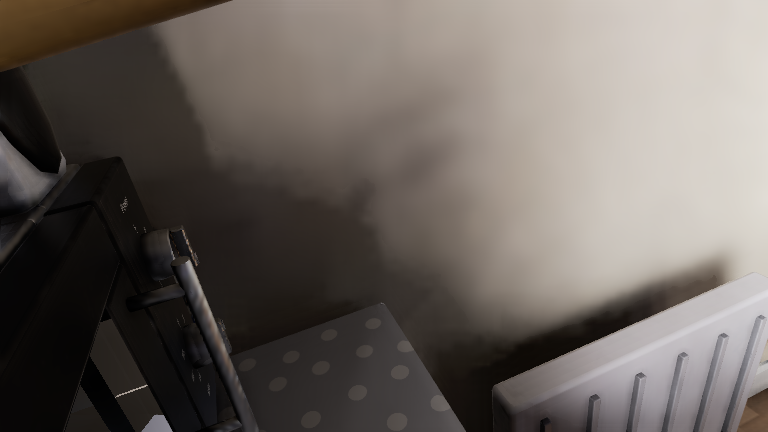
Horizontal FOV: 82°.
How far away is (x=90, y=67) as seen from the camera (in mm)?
409

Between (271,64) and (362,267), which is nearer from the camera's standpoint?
(271,64)

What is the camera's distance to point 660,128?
0.701 m

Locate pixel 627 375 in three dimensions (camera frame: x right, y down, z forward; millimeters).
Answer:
(339, 222, 618)

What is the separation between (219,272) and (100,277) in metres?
0.285

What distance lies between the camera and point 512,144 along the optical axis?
61.1 cm

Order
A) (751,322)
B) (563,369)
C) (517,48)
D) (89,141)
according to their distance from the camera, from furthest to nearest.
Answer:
(751,322) → (563,369) → (517,48) → (89,141)

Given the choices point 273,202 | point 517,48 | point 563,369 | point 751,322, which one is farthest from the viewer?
point 751,322

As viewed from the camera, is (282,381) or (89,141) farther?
(282,381)

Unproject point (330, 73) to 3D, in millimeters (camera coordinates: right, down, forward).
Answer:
(-59, -156, 487)

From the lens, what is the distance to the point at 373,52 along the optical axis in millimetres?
495

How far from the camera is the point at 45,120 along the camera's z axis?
0.288 metres

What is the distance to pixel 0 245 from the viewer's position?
231 millimetres

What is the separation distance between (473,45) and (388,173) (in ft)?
0.606

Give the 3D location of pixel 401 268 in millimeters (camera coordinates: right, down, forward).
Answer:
(25, 74, 626)

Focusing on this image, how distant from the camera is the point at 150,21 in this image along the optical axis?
0.074 meters

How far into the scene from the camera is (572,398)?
0.591 metres

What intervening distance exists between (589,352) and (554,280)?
0.154m

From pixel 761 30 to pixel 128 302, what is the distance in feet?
3.045

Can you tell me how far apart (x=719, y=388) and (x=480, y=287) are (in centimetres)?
44.4

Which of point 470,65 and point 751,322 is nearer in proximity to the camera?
point 470,65

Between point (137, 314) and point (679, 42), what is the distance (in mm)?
761

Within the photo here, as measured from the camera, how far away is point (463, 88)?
0.552 meters
